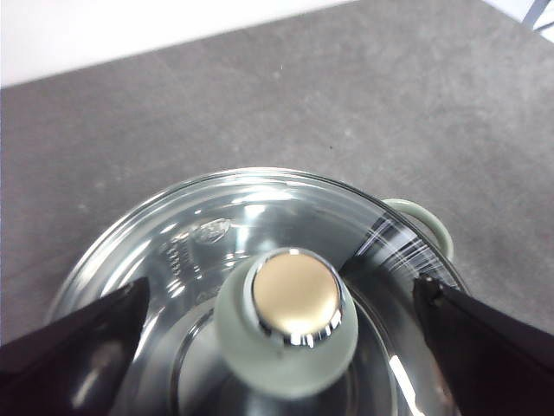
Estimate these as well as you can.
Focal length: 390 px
Swiping the lid at x=209, y=235 away from the gripper: right or left, from the camera's view?
Left.
Coming at the lid at x=209, y=235 from the side opposite the gripper: is that from the right or left in the image?
Left.
